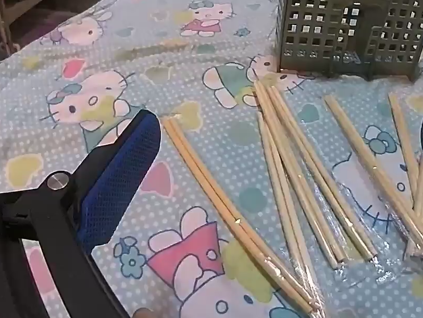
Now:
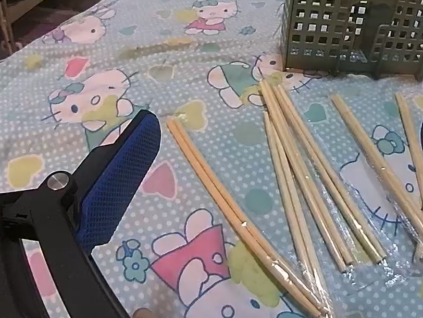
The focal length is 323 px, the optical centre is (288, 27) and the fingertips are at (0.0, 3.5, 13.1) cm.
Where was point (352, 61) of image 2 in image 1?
[346, 62]
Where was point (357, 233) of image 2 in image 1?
[348, 231]
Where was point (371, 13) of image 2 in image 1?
[365, 15]
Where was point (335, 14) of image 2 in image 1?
[328, 16]
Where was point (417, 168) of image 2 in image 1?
[409, 168]
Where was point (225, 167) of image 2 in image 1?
[220, 166]
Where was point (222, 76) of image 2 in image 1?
[217, 77]
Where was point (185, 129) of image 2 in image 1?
[181, 130]
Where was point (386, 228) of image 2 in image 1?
[377, 226]
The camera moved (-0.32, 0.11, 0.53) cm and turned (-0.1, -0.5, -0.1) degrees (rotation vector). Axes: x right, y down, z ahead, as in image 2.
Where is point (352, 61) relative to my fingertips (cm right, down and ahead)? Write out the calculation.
In image 1: (346, 62)
Lens distortion: small
Without the rotation = (346, 62) rotated by (0.1, 0.5, 0.1) degrees = (349, 62)
Parallax in x = 349 - 352 = -3 px, too small to triangulate
Depth by eye: about 35.5 cm
Right of the camera: about 7.2 cm
Down from the camera: about 3.7 cm
Offset = (right, down, depth) - fingertips = (7.2, 3.7, 35.5) - (0.0, 3.5, 13.1) = (7.2, 0.2, 22.4) cm
Would closing now pinch that exact spot? no
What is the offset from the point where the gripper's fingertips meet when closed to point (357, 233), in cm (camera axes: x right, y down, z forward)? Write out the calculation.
In image 1: (348, 231)
Lens distortion: too large to triangulate
Depth by eye: about 17.9 cm
Right of the camera: about 4.6 cm
Down from the camera: about 13.6 cm
Offset = (right, down, depth) - fingertips = (4.6, 13.6, 17.9) - (0.0, 3.5, 13.1) = (4.6, 10.1, 4.8) cm
Would closing now pinch that exact spot? no
